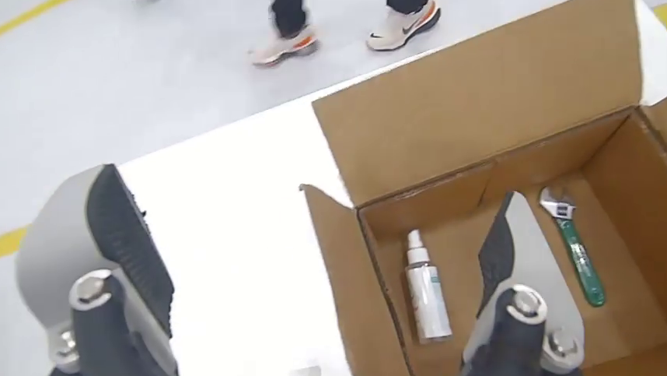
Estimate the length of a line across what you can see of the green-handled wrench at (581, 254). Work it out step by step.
Real size ≈ 13.8 cm
Edge pixels: (551, 190), (604, 302)
Size in the image = sqrt((604 - 551)^2 + (302 - 190)^2) = 124 px
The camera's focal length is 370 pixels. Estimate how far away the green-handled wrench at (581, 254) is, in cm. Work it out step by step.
Distance = focal length * real size / size in the image = 370 * 13.8 / 124 = 41.2 cm
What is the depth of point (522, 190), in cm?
46.3
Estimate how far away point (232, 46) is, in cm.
149.0
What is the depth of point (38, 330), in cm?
128.9
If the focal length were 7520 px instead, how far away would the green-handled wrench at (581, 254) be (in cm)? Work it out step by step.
Distance = focal length * real size / size in the image = 7520 * 13.8 / 124 = 836.9 cm
